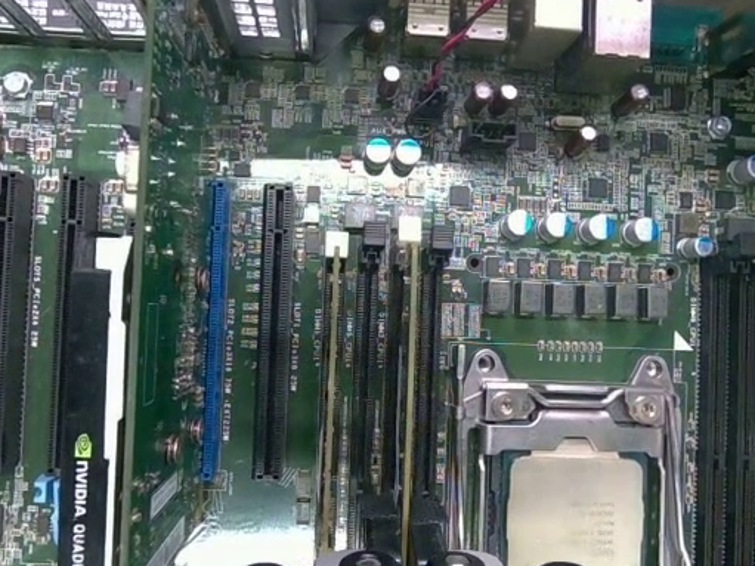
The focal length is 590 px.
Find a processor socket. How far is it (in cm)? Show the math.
Pixel: (575, 513)
Endpoints: (449, 470), (683, 480)
Size in the image = √((683 - 449)² + (480 - 470)²) = 234 px
Actual size ≈ 7.6 cm
Depth = focal length · actual size / size in the image = 590 · 7.6 / 234 = 19.2 cm
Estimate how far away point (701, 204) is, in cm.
19.4
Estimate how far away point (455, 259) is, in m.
0.19
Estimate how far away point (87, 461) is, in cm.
11.3
